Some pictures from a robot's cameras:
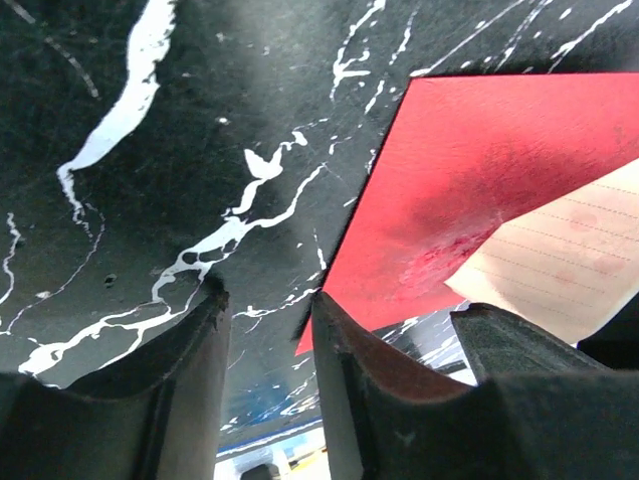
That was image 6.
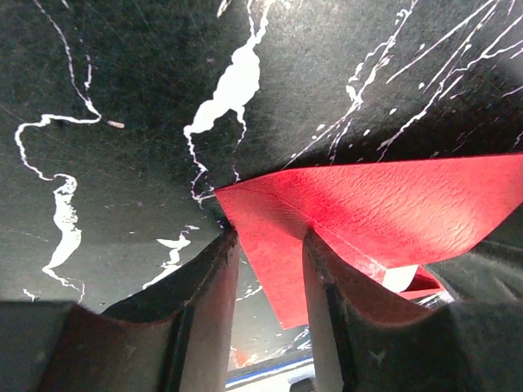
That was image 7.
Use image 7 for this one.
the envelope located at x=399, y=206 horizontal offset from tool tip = 5 cm to the right.
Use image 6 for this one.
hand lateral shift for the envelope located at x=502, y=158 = 7 cm to the right.
